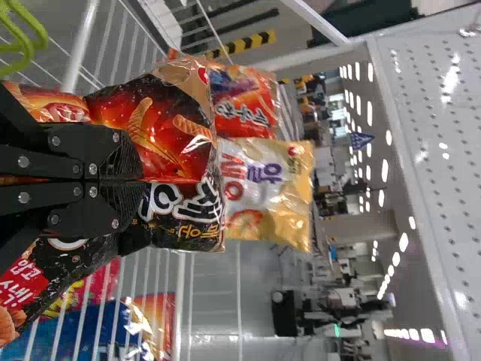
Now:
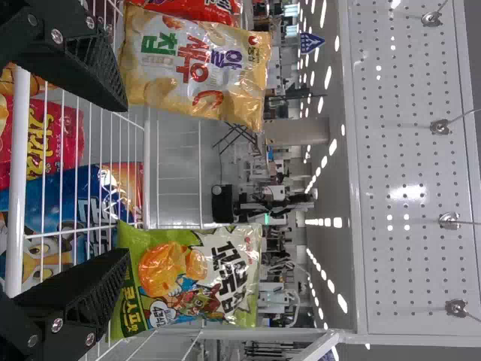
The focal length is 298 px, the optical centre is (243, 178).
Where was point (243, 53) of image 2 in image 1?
[283, 165]
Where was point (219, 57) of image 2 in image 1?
[256, 172]
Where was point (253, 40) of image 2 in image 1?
[293, 150]
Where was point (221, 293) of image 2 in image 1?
out of view
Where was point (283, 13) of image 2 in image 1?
[331, 118]
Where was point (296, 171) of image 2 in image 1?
[364, 270]
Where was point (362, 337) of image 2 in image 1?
out of view
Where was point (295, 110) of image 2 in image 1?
[355, 205]
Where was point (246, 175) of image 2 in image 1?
[308, 278]
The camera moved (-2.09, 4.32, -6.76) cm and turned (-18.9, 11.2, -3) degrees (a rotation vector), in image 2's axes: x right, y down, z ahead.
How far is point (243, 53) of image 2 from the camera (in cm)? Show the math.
In image 1: (283, 165)
Lens distortion: small
Without the rotation = (283, 165) rotated by (18.9, -11.2, 3) degrees = (228, 62)
Parallax in x = 228 - 243 = -15 px
Pixels from centre = 228 - 243 = -15 px
Depth = (focal length · move right - pixels from centre · move ahead) / parallax = (298 · (-2.09) - (-15) · (-6.76)) / (-15) = (-622.82 - 101.4) / (-15) = -724.22 / (-15) = 48.3 cm
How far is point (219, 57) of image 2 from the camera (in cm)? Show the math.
In image 1: (256, 172)
Lens distortion: small
Without the rotation = (256, 172) rotated by (18.9, -11.2, 3) degrees = (199, 67)
Parallax in x = 199 - 219 = -20 px
Pixels from centre = 199 - 243 = -44 px
Depth = (focal length · move right - pixels from centre · move ahead) / parallax = (298 · (-2.09) - (-44) · (-6.76)) / (-20) = (-622.82 - 297.44) / (-20) = -920.26 / (-20) = 46.0 cm
